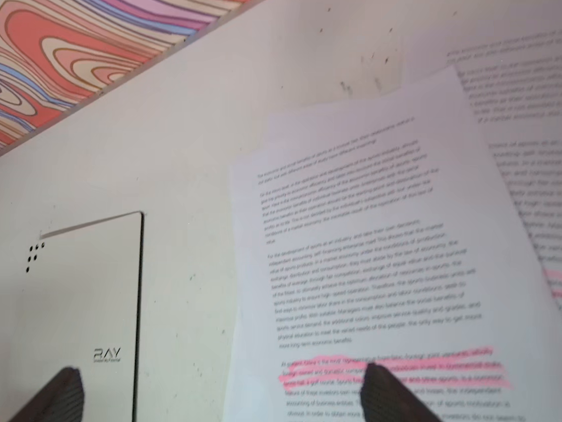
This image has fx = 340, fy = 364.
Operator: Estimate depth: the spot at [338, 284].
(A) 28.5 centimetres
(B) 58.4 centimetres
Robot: (A) 28.5 centimetres
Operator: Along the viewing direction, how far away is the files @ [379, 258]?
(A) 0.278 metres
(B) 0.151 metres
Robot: (A) 0.278 metres
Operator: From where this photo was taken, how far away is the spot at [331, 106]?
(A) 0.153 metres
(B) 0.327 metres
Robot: (B) 0.327 metres
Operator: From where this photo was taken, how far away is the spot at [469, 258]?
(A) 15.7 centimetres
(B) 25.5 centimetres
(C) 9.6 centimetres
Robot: (B) 25.5 centimetres
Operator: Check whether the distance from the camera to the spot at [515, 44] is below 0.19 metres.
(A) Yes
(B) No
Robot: (B) No
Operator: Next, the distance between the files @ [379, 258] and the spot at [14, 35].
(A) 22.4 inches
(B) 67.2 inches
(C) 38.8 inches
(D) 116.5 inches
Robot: (A) 22.4 inches
